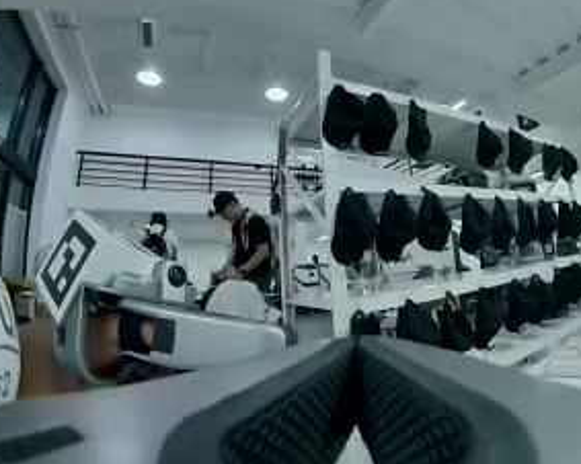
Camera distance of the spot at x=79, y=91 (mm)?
The camera is 5127 mm from the spot at x=79, y=91.
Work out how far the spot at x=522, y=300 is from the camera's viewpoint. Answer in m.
The depth is 1.143 m.
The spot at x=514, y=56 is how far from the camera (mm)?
It's 2044 mm away.
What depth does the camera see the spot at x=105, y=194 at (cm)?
The camera is 585.6 cm from the spot at x=105, y=194.
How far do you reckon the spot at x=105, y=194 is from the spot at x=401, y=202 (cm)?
Estimated: 630.6 cm.
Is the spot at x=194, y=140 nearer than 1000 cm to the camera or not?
Yes
